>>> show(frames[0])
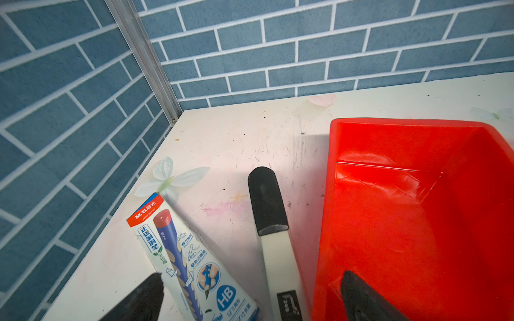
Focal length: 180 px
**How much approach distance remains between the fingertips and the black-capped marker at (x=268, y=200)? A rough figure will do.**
7 cm

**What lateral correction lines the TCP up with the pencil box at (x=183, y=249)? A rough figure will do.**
7 cm to the left

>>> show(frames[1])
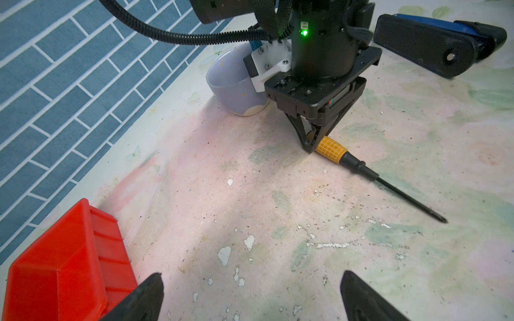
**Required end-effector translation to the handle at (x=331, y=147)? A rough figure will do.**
10 cm to the right; 1 cm up; 15 cm forward

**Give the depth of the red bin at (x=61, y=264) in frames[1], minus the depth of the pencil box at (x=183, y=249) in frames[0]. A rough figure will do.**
12 cm

